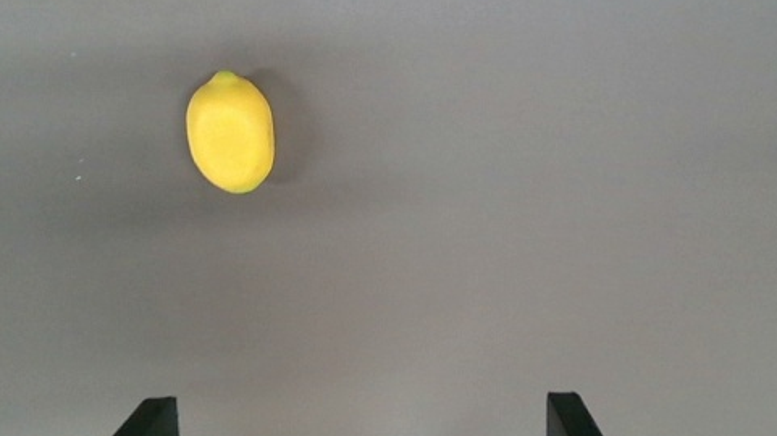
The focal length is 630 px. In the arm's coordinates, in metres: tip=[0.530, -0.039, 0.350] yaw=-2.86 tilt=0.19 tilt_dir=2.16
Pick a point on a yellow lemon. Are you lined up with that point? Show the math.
Yellow lemon: at (230, 131)
Going straight down, the gripper lands at: (359, 124)
Error right in the image ≈ -0.091 m
Error up in the image ≈ 0.009 m
Image right, in the arm's axes = (cos(yaw), sin(yaw)) = (cos(-2.86), sin(-2.86)) = (-0.961, -0.278)
Image up, in the arm's axes = (-sin(yaw), cos(yaw)) = (0.278, -0.961)
Move = error right × image right + error up × image up = -0.091 × (-0.961, -0.278) + 0.009 × (0.278, -0.961) = (0.090, 0.017) m
New position = tip + move = (0.530, -0.039) + (0.090, 0.017) = (0.620, -0.022) m
Distance to move = √(0.090² + 0.017²) = 0.092 m
Lined up (within 0.02 m)? 0.092 ≥ 0.02, so no
